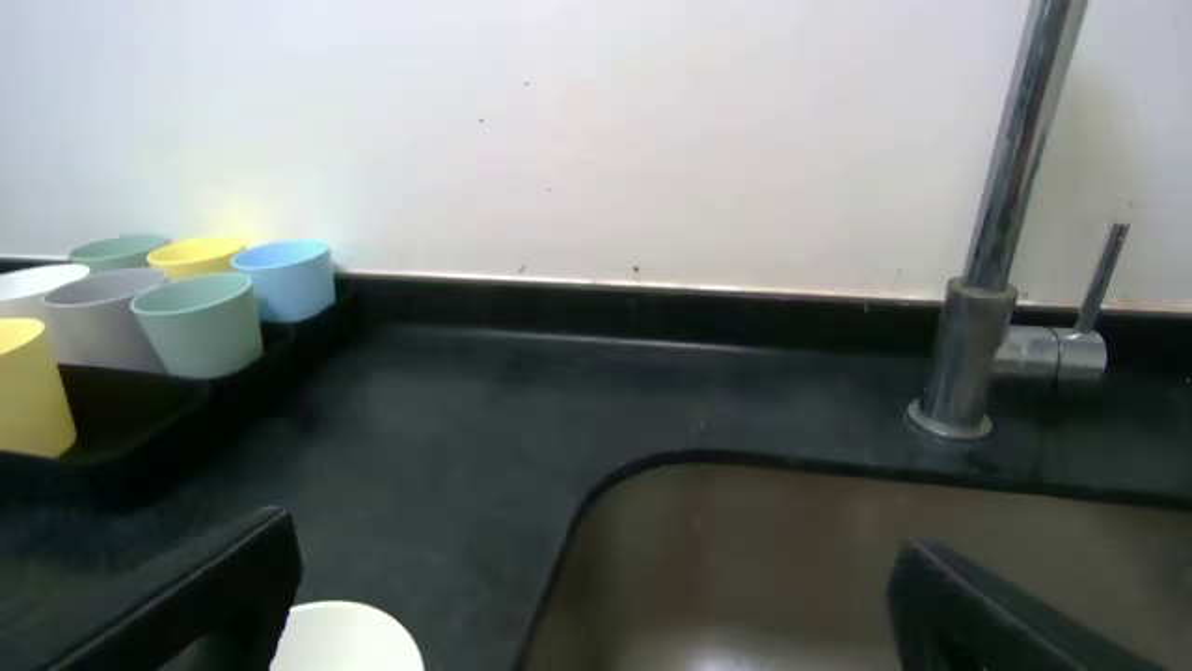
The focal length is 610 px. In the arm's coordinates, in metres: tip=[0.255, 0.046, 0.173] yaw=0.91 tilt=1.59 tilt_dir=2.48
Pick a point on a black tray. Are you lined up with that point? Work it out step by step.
Black tray: at (146, 448)
Where the gripper would land if it went straight down: below the image
Error right in the image ≈ -0.271 m
Error up in the image ≈ 0.206 m
Image right, in the arm's axes = (cos(yaw), sin(yaw)) = (cos(0.91), sin(0.91)) = (0.614, 0.790)
Image up, in the arm's axes = (-sin(yaw), cos(yaw)) = (-0.790, 0.614)
Move = error right * image right + error up * image up = -0.271 * (0.614, 0.790) + 0.206 * (-0.790, 0.614) = (-0.329, -0.088) m
New position = tip + move = (0.255, 0.046) + (-0.329, -0.088) = (-0.074, -0.042) m
Distance to move = sqrt((-0.329)^2 + (-0.088)^2) = 0.341 m
Lined up (within 0.02 m)? 0.341 >= 0.02, so no
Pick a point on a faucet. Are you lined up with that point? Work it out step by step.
Faucet: at (988, 347)
Where the gripper would land if it went straight down: below the image
Error right in the image ≈ 0.218 m
Error up in the image ≈ 0.247 m
Image right, in the arm's axes = (cos(yaw), sin(yaw)) = (cos(0.91), sin(0.91)) = (0.614, 0.790)
Image up, in the arm's axes = (-sin(yaw), cos(yaw)) = (-0.790, 0.614)
Move = error right * image right + error up * image up = 0.218 * (0.614, 0.790) + 0.247 * (-0.790, 0.614) = (-0.061, 0.324) m
New position = tip + move = (0.255, 0.046) + (-0.061, 0.324) = (0.194, 0.370) m
Distance to move = sqrt((-0.061)^2 + 0.324^2) = 0.330 m
Lined up (within 0.02 m)? 0.330 >= 0.02, so no
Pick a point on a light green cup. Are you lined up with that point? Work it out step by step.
Light green cup: at (196, 314)
Where the gripper would land if it went straight down: below the image
Error right in the image ≈ -0.276 m
Error up in the image ≈ 0.291 m
Image right, in the arm's axes = (cos(yaw), sin(yaw)) = (cos(0.91), sin(0.91)) = (0.614, 0.790)
Image up, in the arm's axes = (-sin(yaw), cos(yaw)) = (-0.790, 0.614)
Move = error right * image right + error up * image up = -0.276 * (0.614, 0.790) + 0.291 * (-0.790, 0.614) = (-0.399, -0.039) m
New position = tip + move = (0.255, 0.046) + (-0.399, -0.039) = (-0.144, 0.007) m
Distance to move = sqrt((-0.399)^2 + (-0.039)^2) = 0.401 m
Lined up (within 0.02 m)? 0.401 >= 0.02, so no
